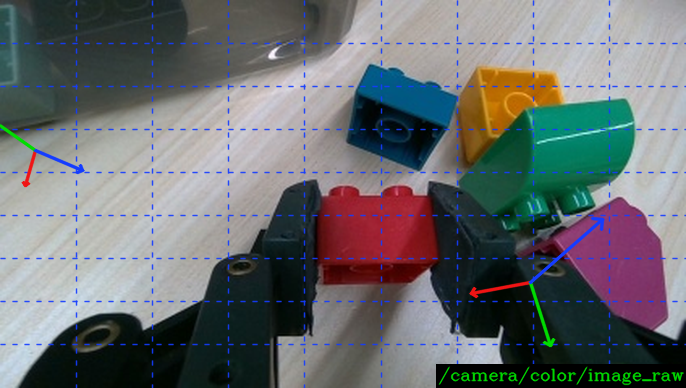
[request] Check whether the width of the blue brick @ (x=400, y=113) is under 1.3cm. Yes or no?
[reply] No.
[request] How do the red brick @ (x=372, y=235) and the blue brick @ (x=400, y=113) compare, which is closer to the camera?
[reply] red brick
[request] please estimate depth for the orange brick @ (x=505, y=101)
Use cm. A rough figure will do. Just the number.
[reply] 13
